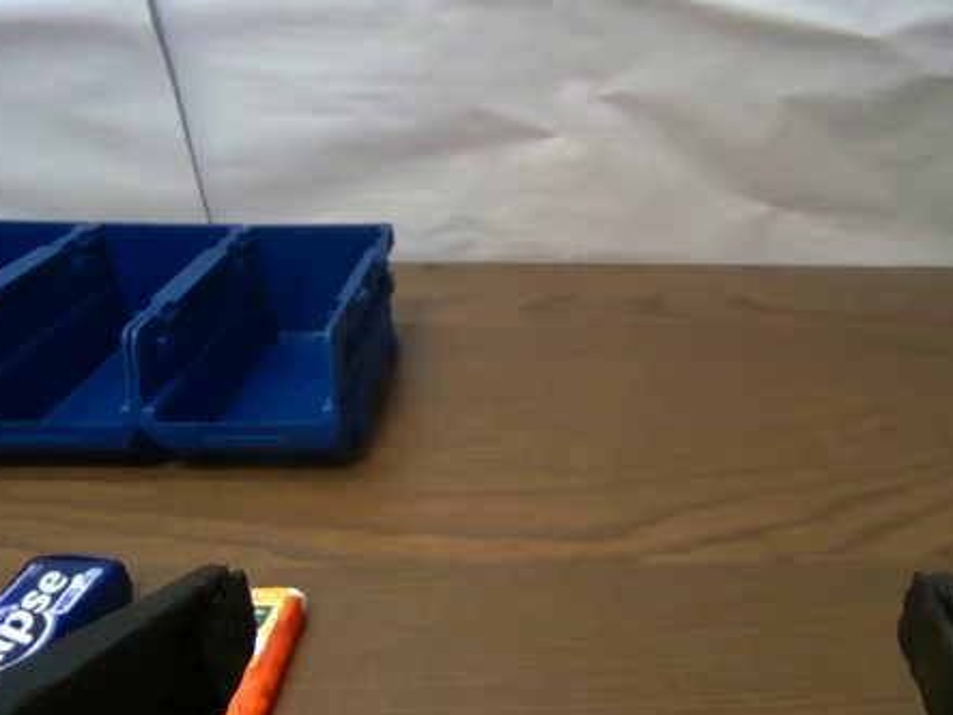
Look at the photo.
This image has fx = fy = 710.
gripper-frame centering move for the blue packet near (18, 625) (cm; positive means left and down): [21, 13]
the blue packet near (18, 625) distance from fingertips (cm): 26
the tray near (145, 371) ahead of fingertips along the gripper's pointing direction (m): 0.22
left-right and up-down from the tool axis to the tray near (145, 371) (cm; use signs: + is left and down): [22, 9]
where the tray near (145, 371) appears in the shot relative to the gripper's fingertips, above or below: above
